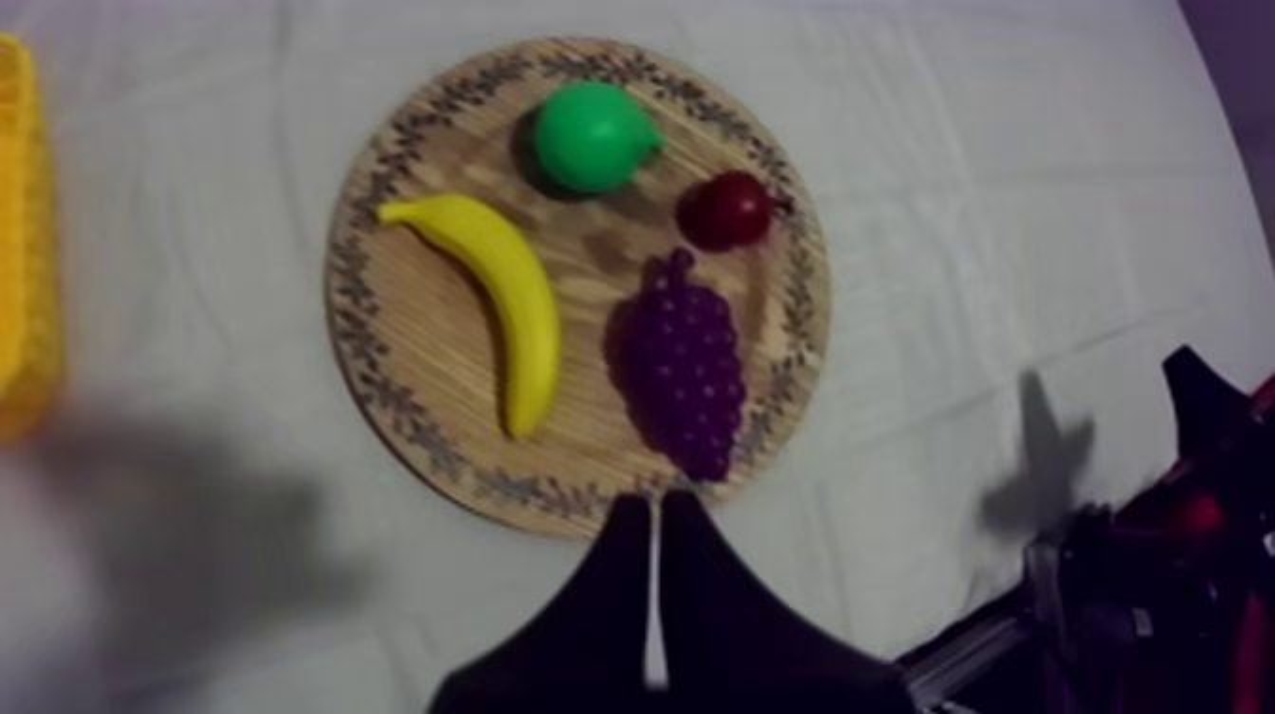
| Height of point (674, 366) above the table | 1.8 inches. |
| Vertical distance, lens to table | 16.9 inches. |
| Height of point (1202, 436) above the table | 6.6 inches. |
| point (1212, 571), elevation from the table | 7.0 inches. |
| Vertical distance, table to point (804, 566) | 0.0 inches. |
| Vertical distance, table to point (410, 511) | 0.0 inches. |
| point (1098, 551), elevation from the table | 2.2 inches. |
